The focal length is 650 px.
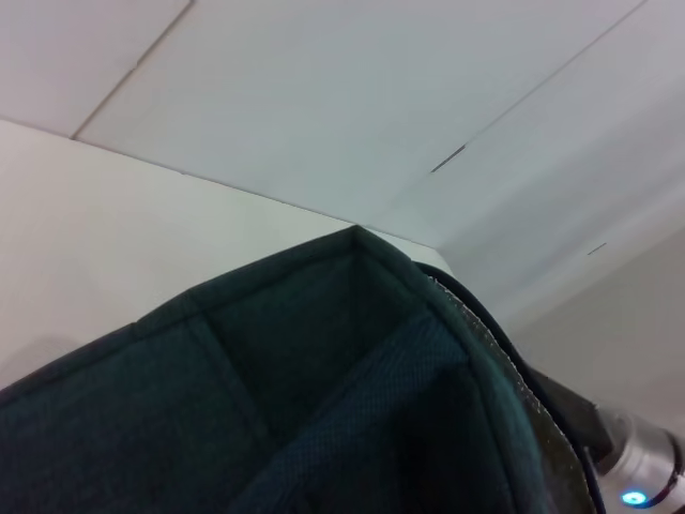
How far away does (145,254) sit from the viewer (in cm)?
42.5

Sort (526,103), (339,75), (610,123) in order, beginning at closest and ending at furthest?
(339,75), (526,103), (610,123)

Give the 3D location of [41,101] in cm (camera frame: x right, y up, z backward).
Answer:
(-17.7, 9.6, -39.6)

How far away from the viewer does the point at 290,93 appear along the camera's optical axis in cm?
49.1

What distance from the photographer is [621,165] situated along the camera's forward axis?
975 millimetres

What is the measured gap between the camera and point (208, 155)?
515 mm

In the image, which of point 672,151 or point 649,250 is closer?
point 672,151

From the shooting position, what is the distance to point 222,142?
0.508m

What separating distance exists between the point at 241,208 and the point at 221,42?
17.4 cm

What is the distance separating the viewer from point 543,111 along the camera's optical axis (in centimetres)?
70.6

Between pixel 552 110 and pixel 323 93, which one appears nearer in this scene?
pixel 323 93

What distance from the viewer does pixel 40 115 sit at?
0.406 m

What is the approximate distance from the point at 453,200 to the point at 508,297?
25.48 inches

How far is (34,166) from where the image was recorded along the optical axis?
0.394m

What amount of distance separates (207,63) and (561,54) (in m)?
0.358

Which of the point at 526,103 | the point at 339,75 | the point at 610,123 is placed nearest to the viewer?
the point at 339,75

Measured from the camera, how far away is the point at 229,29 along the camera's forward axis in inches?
16.18

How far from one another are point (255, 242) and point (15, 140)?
0.205m

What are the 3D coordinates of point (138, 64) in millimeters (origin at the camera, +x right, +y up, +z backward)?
(-121, 120, -403)

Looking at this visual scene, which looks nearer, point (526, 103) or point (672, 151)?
point (526, 103)

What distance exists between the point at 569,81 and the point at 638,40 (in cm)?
7.7

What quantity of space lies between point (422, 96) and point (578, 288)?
1229 mm

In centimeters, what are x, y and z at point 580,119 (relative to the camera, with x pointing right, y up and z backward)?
(28.5, 16.4, -76.5)
